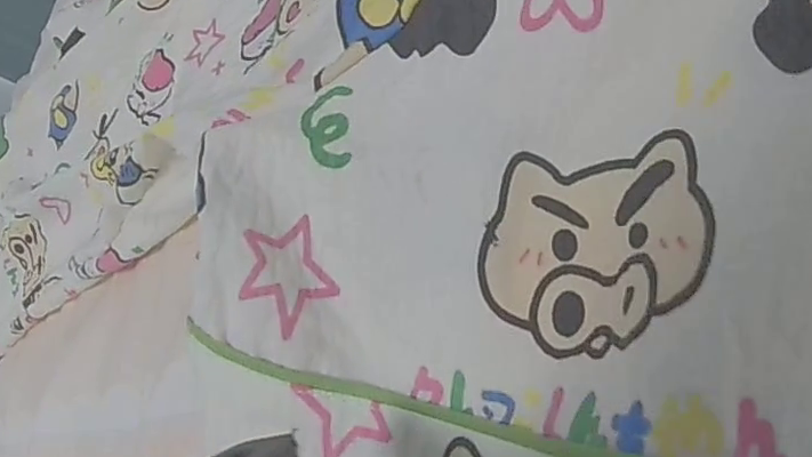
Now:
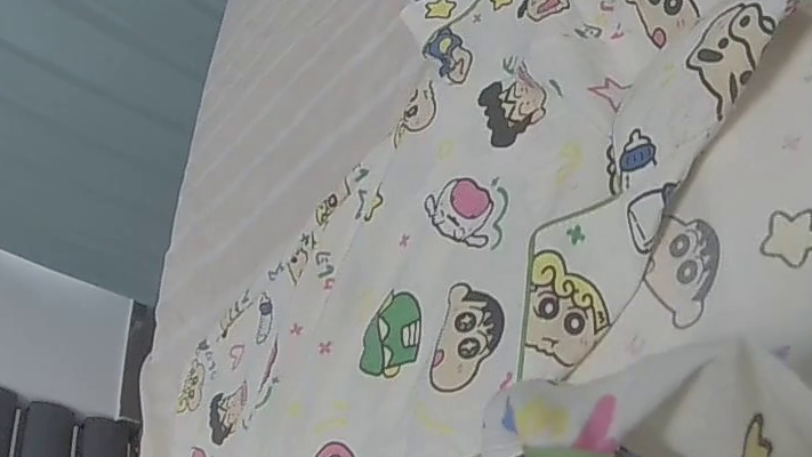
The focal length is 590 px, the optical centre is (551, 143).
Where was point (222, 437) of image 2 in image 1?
[60, 97]
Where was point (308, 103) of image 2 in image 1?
out of view
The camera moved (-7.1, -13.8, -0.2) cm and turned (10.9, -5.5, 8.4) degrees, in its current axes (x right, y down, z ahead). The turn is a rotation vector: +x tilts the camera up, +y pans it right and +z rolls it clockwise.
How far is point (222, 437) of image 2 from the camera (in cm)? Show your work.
In image 1: (60, 97)
Lens distortion: too large to triangulate
Depth by eye ≈ 39.2 cm
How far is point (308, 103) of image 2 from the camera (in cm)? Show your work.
In image 1: out of view, so can't triangulate
Depth by eye ≈ 54.8 cm
